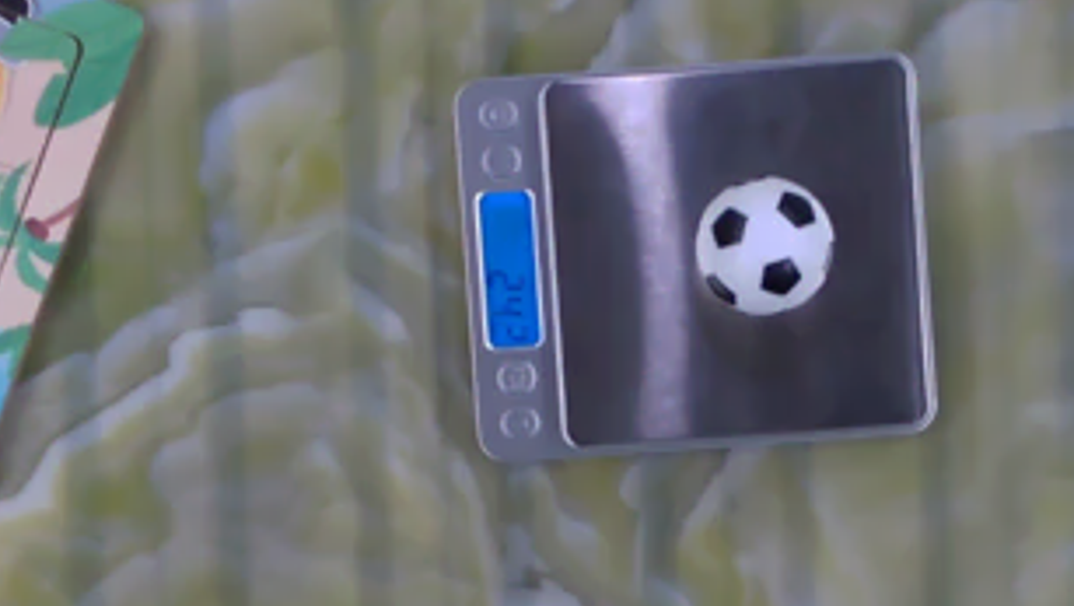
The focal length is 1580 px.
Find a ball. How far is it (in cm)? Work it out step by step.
Position in the image: (767, 229)
Endpoints: (697, 246), (830, 246)
Span in pixels = 830 − 697 = 133 px
Real span ≈ 3.4 cm
Distance from the camera = focal length × real span ÷ span in pixels = 1580 × 3.4 ÷ 133 = 40.4 cm
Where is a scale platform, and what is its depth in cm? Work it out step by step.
Position in the image: (690, 201)
Endpoints: (469, 273), (923, 242)
Span in pixels = √((923 − 469)² + (273 − 242)²) = 455 px
Real span ≈ 12.8 cm
Distance from the camera = focal length × real span ÷ span in pixels = 1580 × 12.8 ÷ 455 = 44.4 cm
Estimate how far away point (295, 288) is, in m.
0.453
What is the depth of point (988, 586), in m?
0.458
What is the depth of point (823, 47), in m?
0.455
